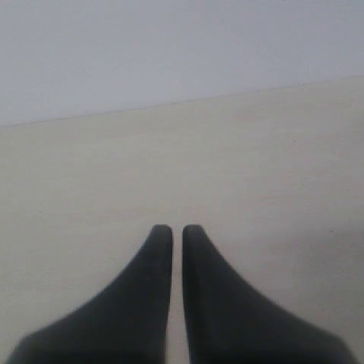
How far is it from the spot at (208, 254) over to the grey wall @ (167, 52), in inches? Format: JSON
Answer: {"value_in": 21.9}
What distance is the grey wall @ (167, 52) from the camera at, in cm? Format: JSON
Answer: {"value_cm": 60.1}
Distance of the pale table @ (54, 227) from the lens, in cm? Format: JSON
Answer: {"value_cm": 43.1}
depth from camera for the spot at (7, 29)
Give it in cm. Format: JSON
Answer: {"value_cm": 56.5}
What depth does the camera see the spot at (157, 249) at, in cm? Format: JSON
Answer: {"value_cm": 9.7}
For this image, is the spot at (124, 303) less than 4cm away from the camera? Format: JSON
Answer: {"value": false}
